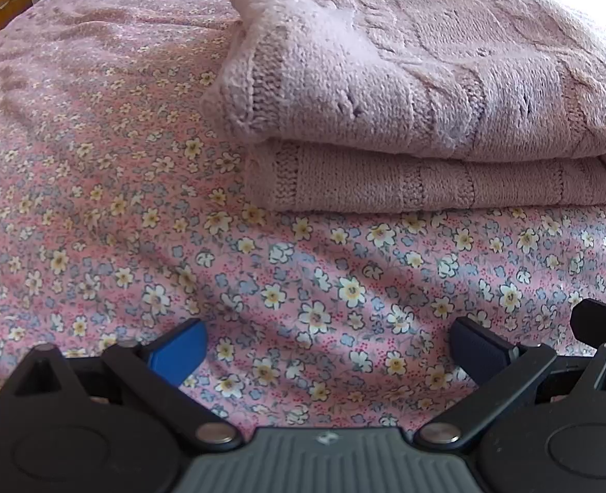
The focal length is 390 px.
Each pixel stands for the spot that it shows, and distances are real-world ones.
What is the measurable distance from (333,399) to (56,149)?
20.8 cm

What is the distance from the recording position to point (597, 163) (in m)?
0.146

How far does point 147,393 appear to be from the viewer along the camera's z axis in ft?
0.246

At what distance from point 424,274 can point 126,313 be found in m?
0.123

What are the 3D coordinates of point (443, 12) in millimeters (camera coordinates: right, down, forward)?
(74, -125, 169)

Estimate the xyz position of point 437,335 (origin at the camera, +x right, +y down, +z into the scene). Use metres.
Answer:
(0.053, 0.036, 0.144)

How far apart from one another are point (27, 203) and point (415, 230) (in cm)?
19.9

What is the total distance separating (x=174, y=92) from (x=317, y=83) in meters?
0.145

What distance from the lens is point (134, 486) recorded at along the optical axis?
4.8 cm

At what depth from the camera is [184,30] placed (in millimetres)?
281

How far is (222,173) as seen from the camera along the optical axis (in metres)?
0.170

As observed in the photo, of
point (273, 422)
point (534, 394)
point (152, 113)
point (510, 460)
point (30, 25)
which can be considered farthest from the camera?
point (30, 25)

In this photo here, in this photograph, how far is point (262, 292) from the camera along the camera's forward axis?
0.482 ft

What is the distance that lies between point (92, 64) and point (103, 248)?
216 millimetres

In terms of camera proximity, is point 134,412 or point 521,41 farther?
point 521,41

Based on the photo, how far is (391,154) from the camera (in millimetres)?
139

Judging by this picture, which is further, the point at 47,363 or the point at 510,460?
the point at 47,363

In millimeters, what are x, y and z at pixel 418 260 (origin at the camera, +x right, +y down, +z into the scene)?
(46, 6, 150)

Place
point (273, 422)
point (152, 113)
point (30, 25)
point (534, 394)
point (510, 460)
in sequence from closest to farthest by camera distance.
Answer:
point (510, 460) → point (534, 394) → point (273, 422) → point (152, 113) → point (30, 25)

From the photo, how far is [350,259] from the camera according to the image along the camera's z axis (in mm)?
152

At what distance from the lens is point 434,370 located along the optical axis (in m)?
0.139

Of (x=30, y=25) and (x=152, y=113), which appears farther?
(x=30, y=25)

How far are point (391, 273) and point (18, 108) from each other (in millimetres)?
315
